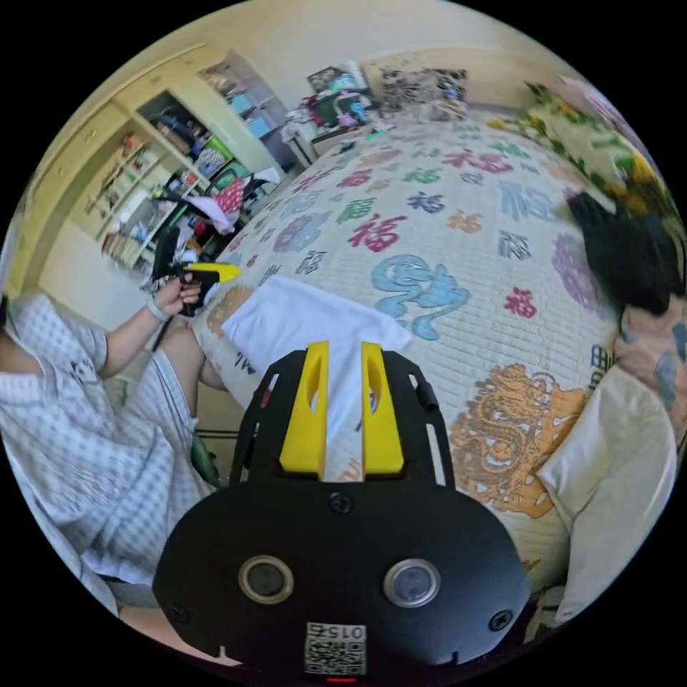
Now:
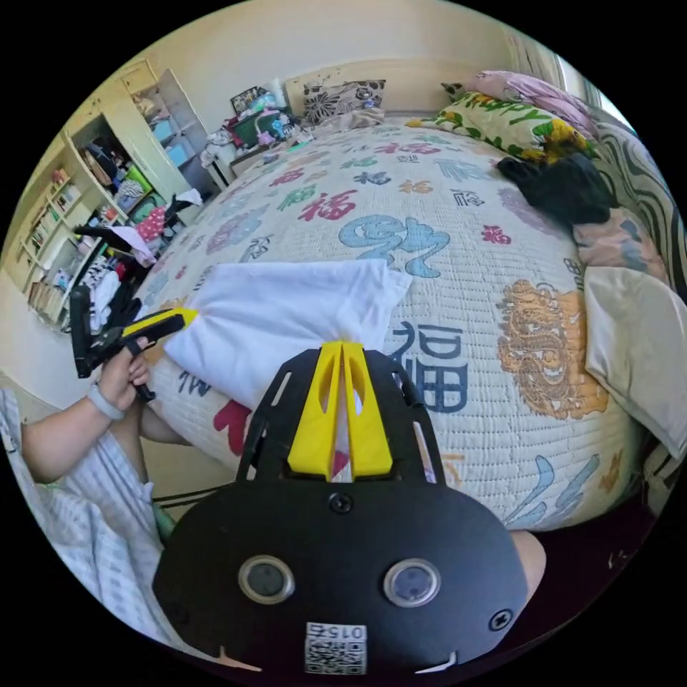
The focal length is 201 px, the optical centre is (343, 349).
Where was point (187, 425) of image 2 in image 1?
[236, 392]
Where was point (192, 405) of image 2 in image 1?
[242, 378]
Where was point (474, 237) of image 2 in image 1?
[496, 300]
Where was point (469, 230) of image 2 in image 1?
[495, 291]
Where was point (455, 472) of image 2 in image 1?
hidden
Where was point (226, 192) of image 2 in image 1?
[303, 176]
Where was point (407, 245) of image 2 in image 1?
[424, 298]
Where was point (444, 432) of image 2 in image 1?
hidden
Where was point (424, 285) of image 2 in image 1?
[418, 346]
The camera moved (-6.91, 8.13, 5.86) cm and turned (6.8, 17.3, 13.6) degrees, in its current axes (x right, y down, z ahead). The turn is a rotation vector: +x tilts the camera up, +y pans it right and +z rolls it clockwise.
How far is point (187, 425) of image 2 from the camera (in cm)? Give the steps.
Same point in image 1: (236, 392)
Lens distortion: too large to triangulate
Depth by eye: about 22.4 cm
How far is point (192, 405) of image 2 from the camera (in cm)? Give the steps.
Same point in image 1: (242, 378)
Lens distortion: too large to triangulate
Depth by eye: about 22.7 cm
